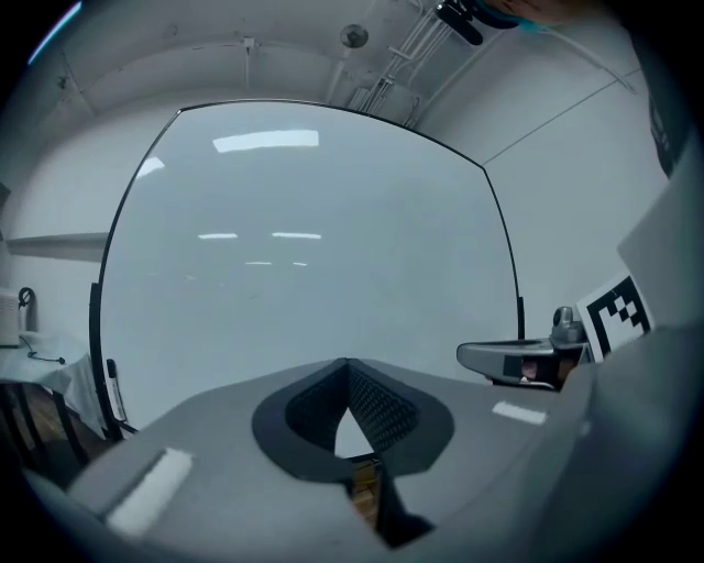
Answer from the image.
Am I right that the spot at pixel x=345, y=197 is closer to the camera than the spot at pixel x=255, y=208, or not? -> no
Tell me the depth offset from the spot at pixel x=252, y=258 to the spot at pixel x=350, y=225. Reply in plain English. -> 10.9 cm more distance.
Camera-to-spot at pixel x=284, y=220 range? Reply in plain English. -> I'd say 40.2 cm.
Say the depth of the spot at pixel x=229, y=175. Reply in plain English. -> It's about 35.7 cm away.
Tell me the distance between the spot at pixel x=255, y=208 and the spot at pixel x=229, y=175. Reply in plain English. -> Straight line: 14.2 cm.
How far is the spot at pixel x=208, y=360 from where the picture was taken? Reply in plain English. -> Depth: 28.9 cm.
